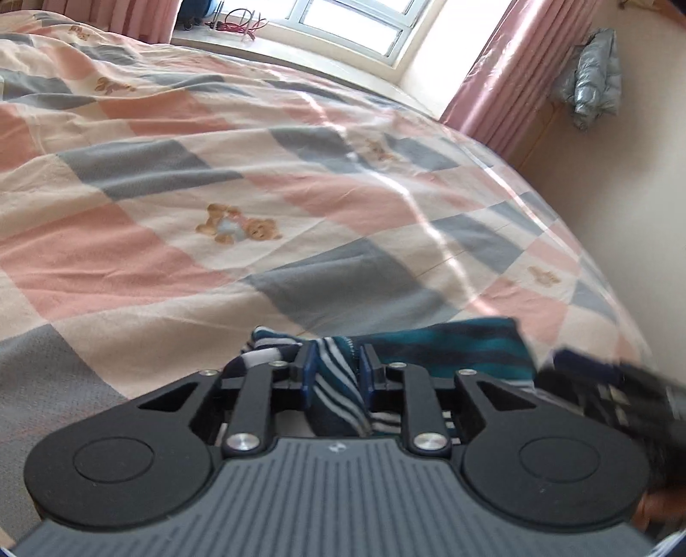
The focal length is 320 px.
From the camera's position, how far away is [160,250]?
22.2 cm

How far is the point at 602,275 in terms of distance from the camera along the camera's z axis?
721mm

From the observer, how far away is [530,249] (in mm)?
533

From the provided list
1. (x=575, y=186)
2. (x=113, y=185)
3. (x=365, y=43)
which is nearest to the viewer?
(x=113, y=185)

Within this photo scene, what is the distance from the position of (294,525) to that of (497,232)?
584 mm

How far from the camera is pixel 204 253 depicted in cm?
24.0

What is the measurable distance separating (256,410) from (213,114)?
43.5 centimetres

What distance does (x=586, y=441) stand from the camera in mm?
48

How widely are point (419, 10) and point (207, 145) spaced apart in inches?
86.15

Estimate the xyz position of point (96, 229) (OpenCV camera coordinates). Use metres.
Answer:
(-0.195, -0.036, 0.202)

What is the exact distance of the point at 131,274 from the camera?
195mm

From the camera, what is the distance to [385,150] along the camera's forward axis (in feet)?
1.88

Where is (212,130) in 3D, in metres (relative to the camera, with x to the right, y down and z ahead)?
(-0.164, -0.187, 0.364)

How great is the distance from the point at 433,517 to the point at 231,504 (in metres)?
0.03

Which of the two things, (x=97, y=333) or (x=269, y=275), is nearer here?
(x=97, y=333)

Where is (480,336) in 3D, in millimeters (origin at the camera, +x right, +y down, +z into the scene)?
(103, 45, 212)

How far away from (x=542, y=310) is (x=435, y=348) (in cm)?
30.0

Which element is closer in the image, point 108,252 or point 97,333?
point 97,333

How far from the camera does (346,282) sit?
28.0 cm

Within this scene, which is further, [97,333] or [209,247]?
[209,247]

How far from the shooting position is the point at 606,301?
0.50 m

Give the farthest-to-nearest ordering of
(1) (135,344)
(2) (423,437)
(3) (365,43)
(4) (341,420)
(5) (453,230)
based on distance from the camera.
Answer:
(3) (365,43)
(5) (453,230)
(1) (135,344)
(4) (341,420)
(2) (423,437)

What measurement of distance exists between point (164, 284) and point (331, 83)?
2.530ft
